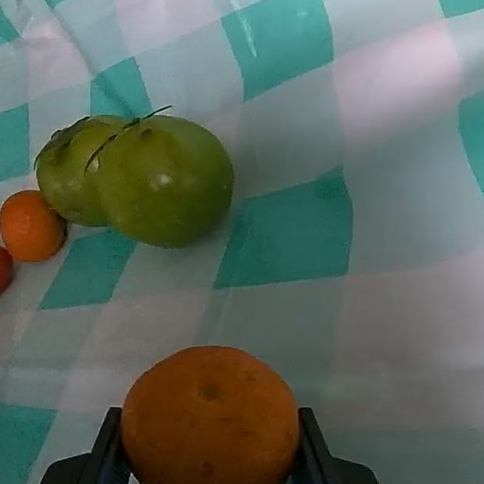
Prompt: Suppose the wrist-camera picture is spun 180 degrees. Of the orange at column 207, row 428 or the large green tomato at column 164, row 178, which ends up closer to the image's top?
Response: the orange

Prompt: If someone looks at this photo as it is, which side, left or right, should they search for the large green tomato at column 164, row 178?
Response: left

